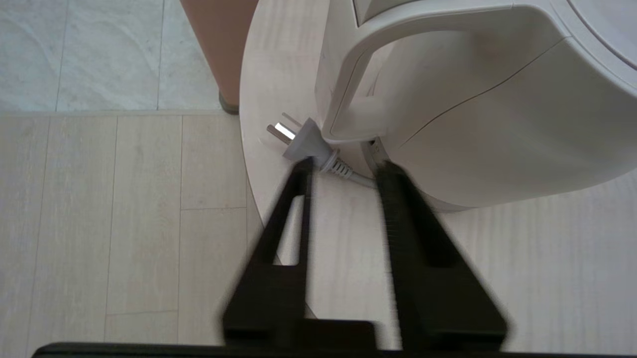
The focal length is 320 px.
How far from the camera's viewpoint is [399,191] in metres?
0.109

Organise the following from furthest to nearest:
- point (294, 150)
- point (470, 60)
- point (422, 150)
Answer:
point (294, 150) → point (422, 150) → point (470, 60)

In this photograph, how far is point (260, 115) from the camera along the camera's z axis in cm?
27.4

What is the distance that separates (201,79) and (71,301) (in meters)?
0.793

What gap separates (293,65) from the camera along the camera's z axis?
0.938 ft

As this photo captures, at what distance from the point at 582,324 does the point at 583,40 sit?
0.895 feet

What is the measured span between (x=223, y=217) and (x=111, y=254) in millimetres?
348

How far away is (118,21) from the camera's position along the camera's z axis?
1.118 meters

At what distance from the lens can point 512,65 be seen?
0.124 metres

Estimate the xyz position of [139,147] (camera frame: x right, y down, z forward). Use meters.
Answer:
(-0.582, -0.113, 1.037)

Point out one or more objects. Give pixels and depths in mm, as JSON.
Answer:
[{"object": "grey plug", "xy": [303, 141], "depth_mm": 243}]

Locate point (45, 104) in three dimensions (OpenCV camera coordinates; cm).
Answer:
(-89.0, -25.4, 103.9)

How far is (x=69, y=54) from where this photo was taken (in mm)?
1079

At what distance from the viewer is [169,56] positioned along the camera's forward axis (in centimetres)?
111.0

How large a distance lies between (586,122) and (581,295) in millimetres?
235

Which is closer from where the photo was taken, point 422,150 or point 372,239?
point 422,150

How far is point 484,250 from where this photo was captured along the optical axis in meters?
0.276

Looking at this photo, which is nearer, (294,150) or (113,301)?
(294,150)
